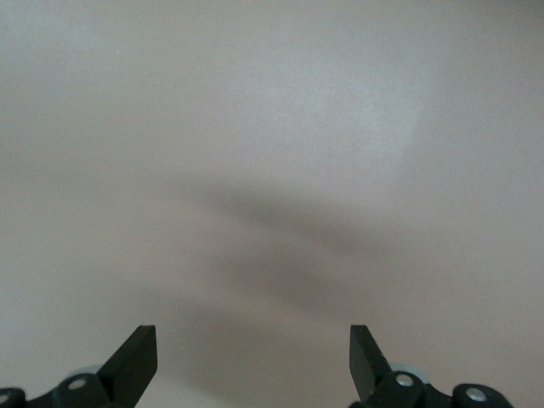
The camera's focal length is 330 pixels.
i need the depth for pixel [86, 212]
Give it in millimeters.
Pixel [86, 212] sits about 458 mm away.

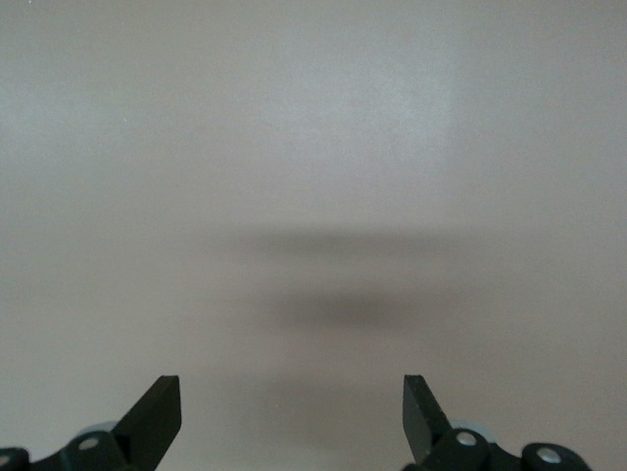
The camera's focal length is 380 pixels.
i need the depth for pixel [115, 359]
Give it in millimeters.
Pixel [115, 359] sits about 519 mm away.

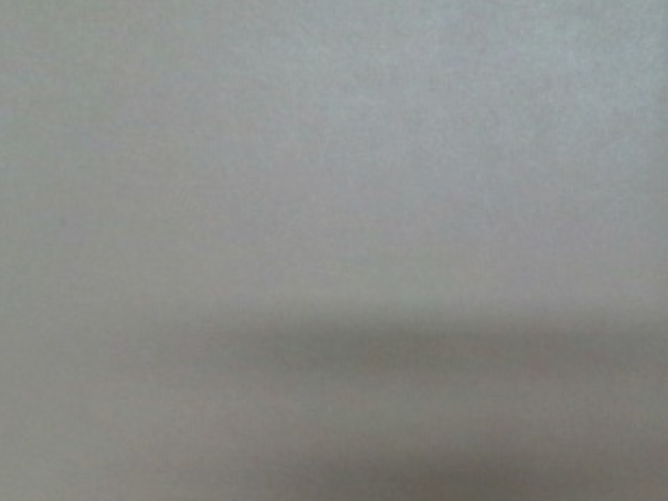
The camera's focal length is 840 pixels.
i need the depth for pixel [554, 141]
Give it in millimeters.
Pixel [554, 141] sits about 429 mm away.

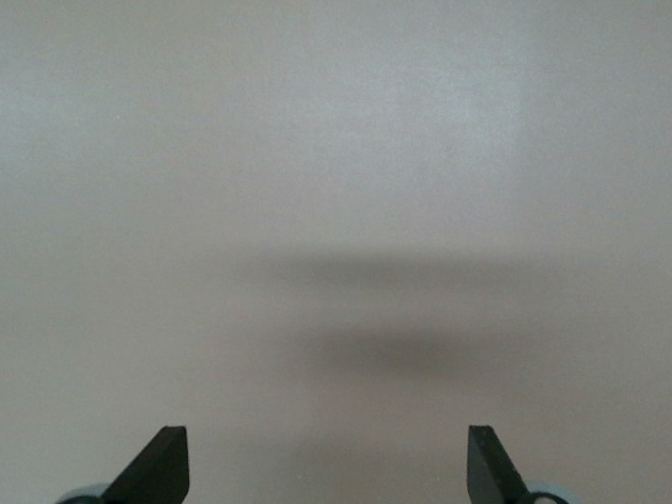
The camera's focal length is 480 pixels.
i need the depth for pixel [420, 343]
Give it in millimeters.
Pixel [420, 343] sits about 457 mm away.

